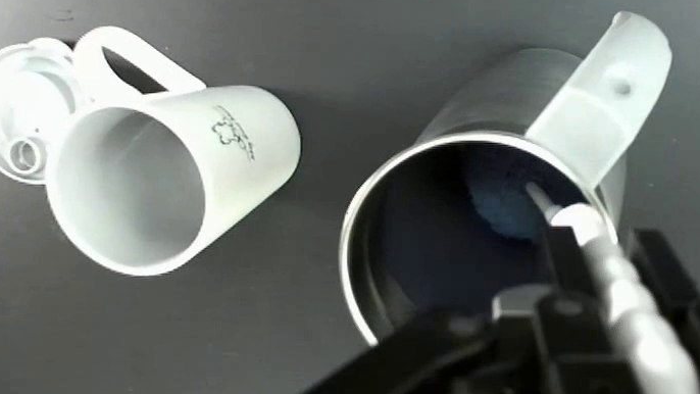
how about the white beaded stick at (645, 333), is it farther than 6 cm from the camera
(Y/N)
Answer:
Y
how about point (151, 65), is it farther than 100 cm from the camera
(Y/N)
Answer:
N
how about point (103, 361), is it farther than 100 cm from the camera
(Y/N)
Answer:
N
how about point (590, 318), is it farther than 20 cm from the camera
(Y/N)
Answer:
N
